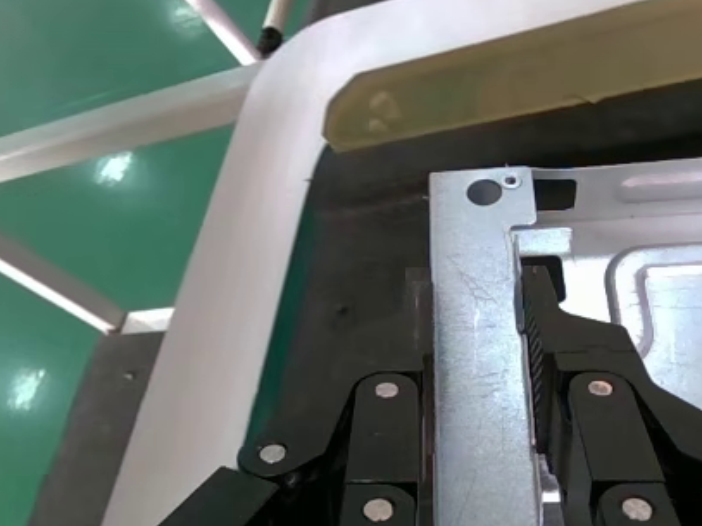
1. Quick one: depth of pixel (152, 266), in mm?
Its depth is about 1116 mm.
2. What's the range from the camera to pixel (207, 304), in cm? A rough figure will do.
36 cm from the camera.
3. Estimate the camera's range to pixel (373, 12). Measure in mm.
The depth is 428 mm.
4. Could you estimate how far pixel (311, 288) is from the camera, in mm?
I'd estimate 283 mm.
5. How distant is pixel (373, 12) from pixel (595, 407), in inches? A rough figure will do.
Around 14 in.
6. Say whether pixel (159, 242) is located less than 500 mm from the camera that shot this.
nope
